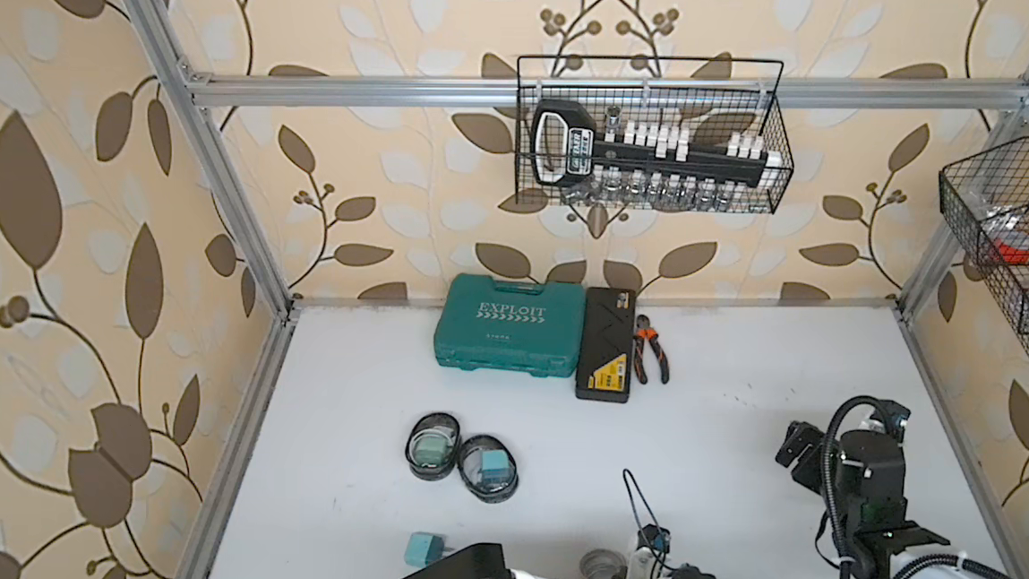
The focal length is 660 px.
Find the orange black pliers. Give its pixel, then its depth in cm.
(646, 337), 116.9 cm
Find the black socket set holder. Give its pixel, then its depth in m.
(568, 143), 0.856 m
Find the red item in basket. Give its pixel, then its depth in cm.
(1016, 248), 82.2 cm
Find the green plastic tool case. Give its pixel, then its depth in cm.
(484, 324), 114.2 cm
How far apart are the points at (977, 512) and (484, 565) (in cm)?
82.7
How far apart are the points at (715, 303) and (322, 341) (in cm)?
73.1
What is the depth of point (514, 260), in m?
1.189
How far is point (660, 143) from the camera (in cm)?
83.3
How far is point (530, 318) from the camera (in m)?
1.140
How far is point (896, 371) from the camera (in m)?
1.133
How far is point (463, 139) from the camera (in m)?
1.009
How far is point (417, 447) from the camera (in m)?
1.016
